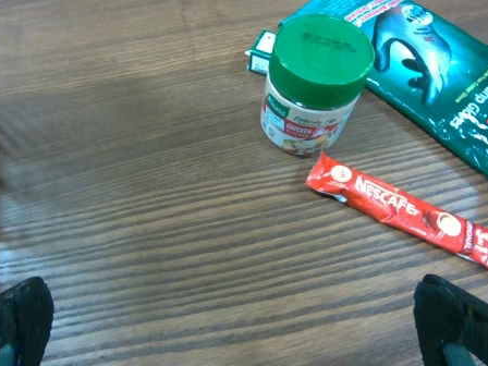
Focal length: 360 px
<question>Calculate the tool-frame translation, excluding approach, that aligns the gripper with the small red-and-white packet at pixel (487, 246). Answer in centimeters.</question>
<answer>right: 17.5 cm, down: 8.2 cm</answer>
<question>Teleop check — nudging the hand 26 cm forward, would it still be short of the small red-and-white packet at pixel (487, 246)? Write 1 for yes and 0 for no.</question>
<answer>0</answer>
